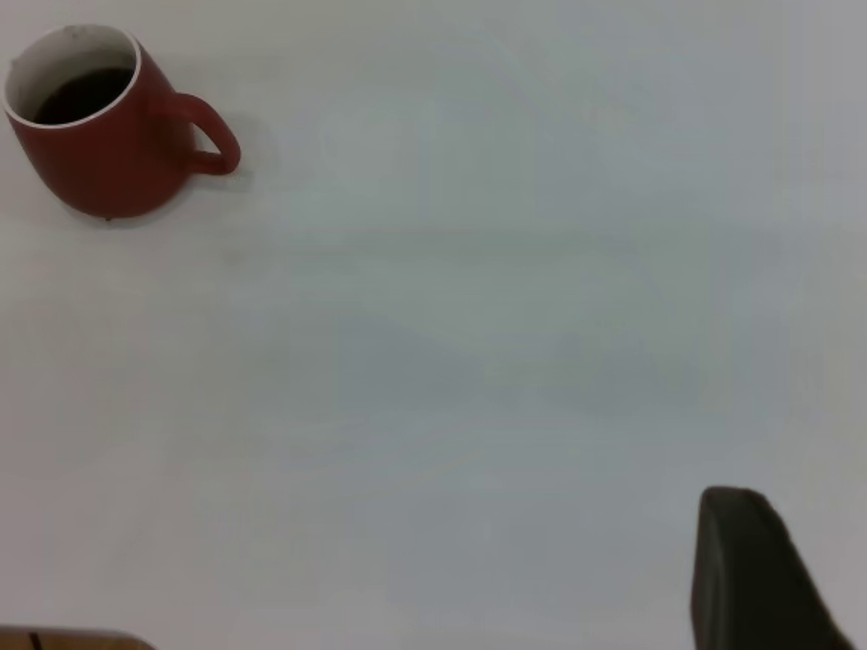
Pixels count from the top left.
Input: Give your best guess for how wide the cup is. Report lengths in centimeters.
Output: 8.7 cm
